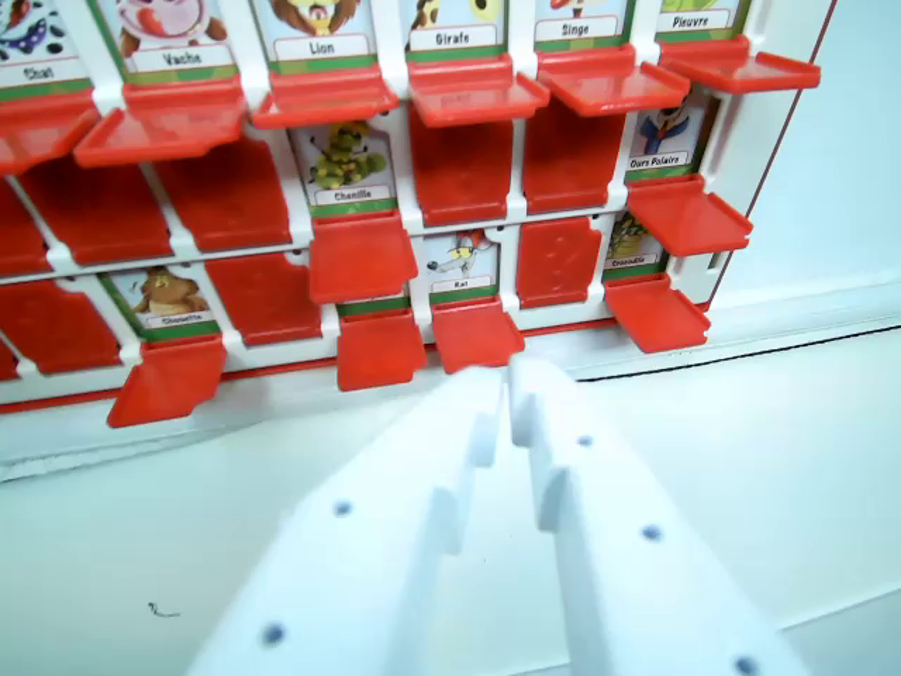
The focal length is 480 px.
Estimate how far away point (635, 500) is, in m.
0.063
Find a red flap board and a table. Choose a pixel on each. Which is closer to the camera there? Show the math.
Red flap board: pixel (465, 172), depth ≈ 13.8 cm
Table: pixel (789, 465), depth ≈ 21.9 cm
Compare the depths: 13.8 < 21.9
Answer: red flap board
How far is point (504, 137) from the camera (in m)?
0.134
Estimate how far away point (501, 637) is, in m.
0.205
